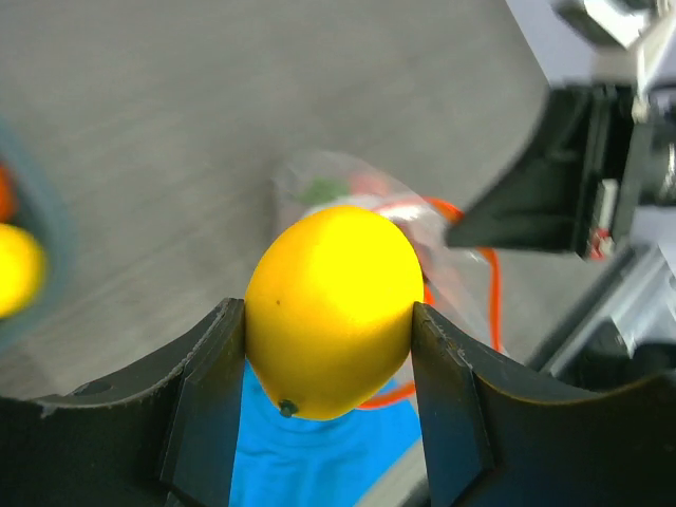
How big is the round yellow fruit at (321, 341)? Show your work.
True span ≈ 6.9 cm
Opposite edges: (303, 417), (356, 207)
Span in pixels = sqrt((356 - 303)^2 + (417 - 207)^2) = 217 px
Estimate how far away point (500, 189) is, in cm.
26.3
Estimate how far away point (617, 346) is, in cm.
65.0
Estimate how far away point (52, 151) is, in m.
0.38
